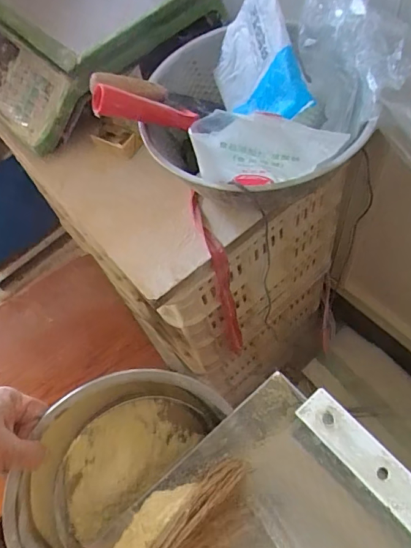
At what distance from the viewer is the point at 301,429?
0.433 metres

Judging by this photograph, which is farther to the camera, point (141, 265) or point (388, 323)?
point (388, 323)

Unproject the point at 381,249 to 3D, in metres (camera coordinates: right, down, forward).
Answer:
(0.297, -0.040, 0.727)

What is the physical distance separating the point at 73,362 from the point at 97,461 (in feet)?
0.533

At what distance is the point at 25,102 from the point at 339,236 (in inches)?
19.99

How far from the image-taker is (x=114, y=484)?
0.425 metres

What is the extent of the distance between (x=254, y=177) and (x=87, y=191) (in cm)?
25.7

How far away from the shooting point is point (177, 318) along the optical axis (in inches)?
22.10

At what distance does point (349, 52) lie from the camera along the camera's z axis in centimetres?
42.8

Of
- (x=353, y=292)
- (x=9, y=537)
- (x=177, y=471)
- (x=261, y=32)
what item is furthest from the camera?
(x=353, y=292)

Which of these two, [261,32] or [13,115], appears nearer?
[261,32]

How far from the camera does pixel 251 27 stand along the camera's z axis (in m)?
0.481

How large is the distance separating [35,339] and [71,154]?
0.254 m

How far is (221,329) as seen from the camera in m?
0.626

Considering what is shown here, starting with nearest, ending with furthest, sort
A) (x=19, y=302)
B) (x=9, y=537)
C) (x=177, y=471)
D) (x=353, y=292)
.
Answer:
(x=9, y=537)
(x=177, y=471)
(x=19, y=302)
(x=353, y=292)

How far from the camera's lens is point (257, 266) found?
23.62 inches

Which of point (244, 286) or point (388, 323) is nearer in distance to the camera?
point (244, 286)

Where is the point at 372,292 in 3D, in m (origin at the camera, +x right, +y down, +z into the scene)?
(0.317, 0.037, 0.816)

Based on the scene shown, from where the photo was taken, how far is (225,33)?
1.694 ft

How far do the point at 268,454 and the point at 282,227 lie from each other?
0.286 m

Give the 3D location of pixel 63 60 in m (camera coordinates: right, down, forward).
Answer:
(-0.165, -0.247, 0.519)

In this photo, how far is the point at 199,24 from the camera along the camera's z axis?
0.578 metres

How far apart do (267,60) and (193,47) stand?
0.109 metres
